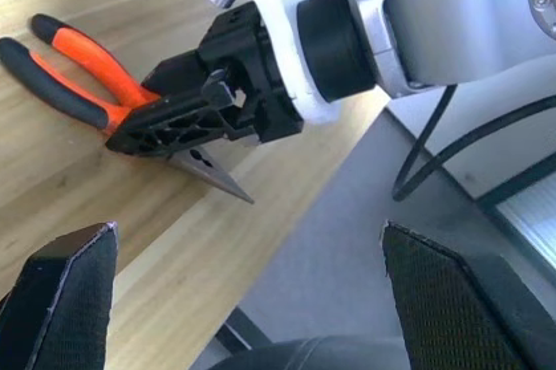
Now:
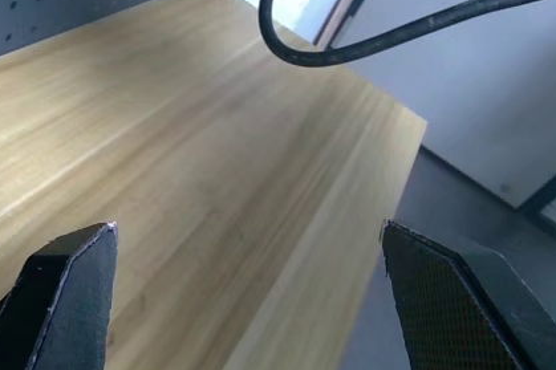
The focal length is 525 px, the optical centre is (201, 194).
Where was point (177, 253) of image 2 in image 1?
hidden
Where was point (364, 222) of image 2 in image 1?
[325, 143]
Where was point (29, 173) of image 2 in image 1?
[9, 18]
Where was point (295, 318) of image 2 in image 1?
[241, 206]
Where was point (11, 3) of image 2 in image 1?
out of view
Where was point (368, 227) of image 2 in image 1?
[328, 149]
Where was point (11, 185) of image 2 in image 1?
out of view
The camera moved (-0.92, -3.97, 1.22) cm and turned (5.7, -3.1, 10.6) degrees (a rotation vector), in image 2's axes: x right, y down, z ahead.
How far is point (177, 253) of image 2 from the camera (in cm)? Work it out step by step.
In image 1: hidden, so can't triangulate
Depth ~ 30.6 cm
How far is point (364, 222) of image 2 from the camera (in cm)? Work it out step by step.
In image 1: (325, 143)
Lens distortion: small
Without the rotation = (325, 143) rotated by (-5.7, 3.1, -10.6) degrees = (347, 170)
Shift in y = 170 - 222 = -52 px
Pixels from centre = 170 - 194 = -24 px
Depth = (focal length * move down - pixels from centre * move ahead) / shift = (525 * (-3.97) - (-24) * 1.22) / (-52) = (-2084.25 - (-29.28)) / (-52) = -2054.97 / (-52) = 39.5 cm
